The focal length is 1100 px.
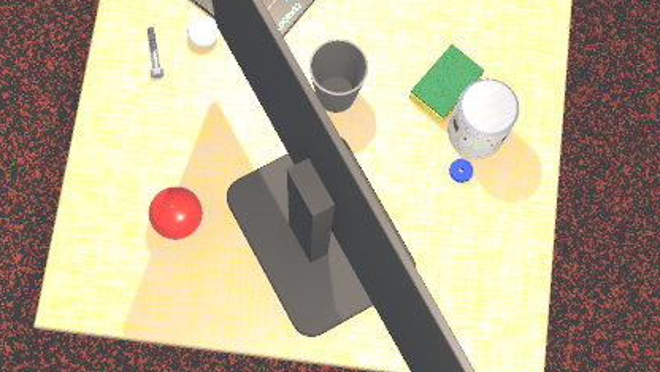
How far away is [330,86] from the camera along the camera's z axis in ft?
4.684

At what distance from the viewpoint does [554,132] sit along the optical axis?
142.5cm

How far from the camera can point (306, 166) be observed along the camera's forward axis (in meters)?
1.116

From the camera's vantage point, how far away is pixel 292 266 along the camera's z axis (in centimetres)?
136.4

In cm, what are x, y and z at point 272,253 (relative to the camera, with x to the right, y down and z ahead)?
(-7.1, 8.3, 136.7)

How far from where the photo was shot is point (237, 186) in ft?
4.549

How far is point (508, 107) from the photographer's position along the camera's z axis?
4.317 ft

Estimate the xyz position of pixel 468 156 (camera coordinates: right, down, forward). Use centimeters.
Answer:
(17.7, -3.7, 140.3)

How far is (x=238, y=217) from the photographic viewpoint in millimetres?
1377

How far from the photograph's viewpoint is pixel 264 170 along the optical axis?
1.392 m

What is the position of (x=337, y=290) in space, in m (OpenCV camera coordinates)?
(0.009, 0.127, 1.359)

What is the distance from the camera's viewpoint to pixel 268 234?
4.504 feet
